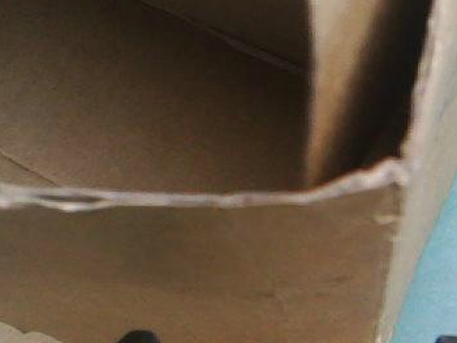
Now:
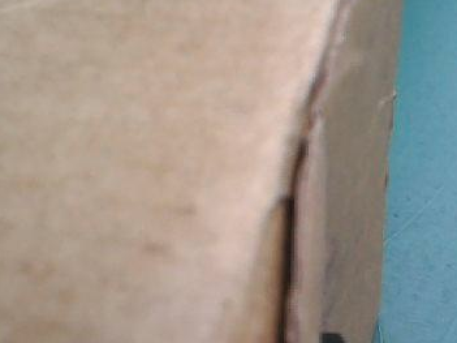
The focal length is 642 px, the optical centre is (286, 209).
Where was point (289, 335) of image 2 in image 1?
moved
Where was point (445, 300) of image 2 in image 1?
out of view
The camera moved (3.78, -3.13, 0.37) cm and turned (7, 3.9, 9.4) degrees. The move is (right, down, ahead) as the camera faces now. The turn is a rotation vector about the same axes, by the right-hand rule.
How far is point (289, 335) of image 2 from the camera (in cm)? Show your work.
In image 1: it moved, so can't triangulate
Depth ≈ 9.0 cm
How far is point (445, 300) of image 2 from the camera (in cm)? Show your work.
In image 1: out of view, so can't triangulate
Depth ≈ 26.0 cm
